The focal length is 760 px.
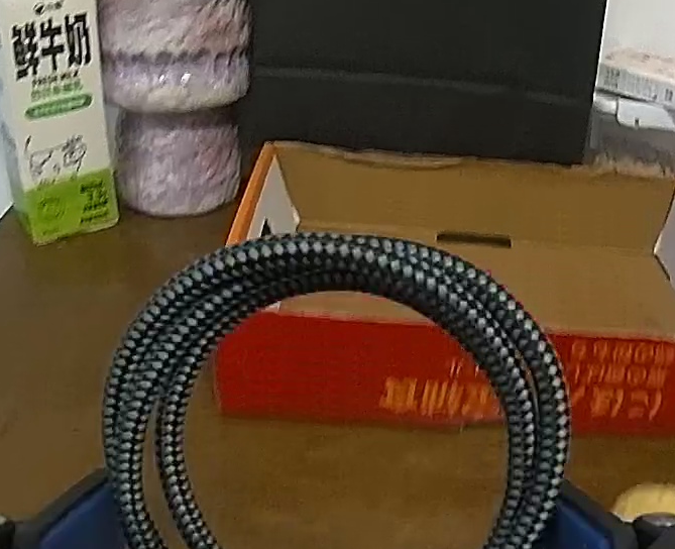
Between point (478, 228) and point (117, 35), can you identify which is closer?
point (117, 35)

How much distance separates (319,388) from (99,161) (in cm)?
28.3

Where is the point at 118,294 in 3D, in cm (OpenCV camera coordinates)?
(-14.7, 1.3, 49.0)

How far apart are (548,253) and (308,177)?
7.58 inches

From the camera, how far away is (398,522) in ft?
1.097

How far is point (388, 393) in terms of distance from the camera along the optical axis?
14.66 inches

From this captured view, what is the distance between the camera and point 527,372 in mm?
120

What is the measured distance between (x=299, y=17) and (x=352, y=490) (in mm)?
331

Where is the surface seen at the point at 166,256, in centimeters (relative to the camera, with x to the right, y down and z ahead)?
(-12.3, -1.3, 53.6)

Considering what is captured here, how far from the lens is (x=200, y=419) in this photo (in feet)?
1.279

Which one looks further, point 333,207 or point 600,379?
point 333,207

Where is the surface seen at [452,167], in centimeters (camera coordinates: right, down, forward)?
(8.4, -7.9, 54.6)

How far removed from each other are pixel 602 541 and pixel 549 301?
0.416 m

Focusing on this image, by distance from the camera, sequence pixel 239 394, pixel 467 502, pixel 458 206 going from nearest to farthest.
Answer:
1. pixel 467 502
2. pixel 239 394
3. pixel 458 206

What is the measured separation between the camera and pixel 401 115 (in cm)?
54.1

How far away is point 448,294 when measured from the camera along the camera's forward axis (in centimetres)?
12.0

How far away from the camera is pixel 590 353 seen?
35.5 cm

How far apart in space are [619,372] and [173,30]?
0.369 metres

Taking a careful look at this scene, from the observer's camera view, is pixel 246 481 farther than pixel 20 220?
No

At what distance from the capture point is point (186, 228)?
575 mm

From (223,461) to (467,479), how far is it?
0.122m

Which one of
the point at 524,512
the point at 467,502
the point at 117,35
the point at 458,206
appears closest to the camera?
the point at 524,512

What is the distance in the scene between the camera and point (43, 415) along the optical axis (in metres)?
0.383
